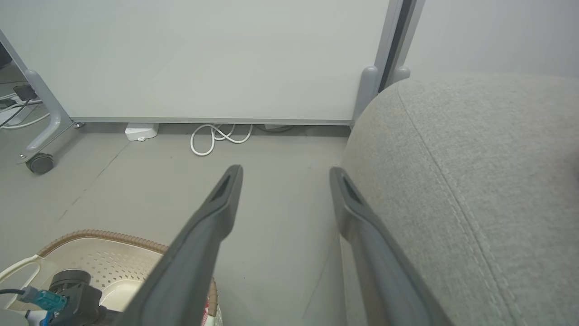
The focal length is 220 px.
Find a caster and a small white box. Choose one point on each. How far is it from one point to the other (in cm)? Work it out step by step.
Caster: at (40, 163), depth: about 60.4 cm
Small white box: at (141, 131), depth: about 71.5 cm
Offset across the image: about 26.0 cm
Depth offset = 71.5 - 60.4 = 11.1 cm
Distance = sqrt(offset across the image^2 + depth offset^2) = sqrt(26.0^2 + 11.1^2) = 28.3 cm
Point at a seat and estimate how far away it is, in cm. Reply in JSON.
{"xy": [475, 181], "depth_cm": 14.6}
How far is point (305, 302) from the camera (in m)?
0.39
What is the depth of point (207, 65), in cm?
56.0
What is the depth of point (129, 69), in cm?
57.3
